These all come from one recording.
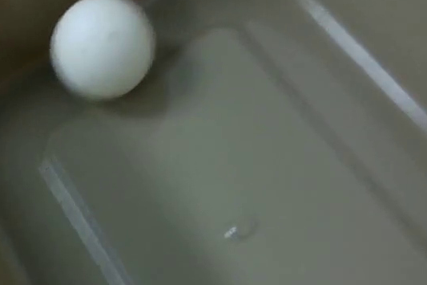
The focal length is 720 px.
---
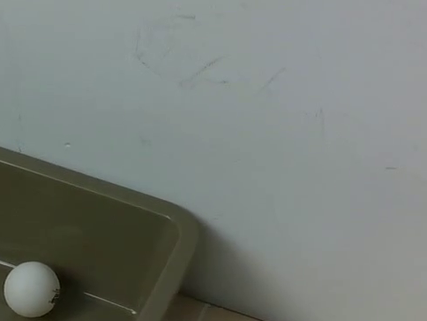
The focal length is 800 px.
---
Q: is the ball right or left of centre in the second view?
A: Left.
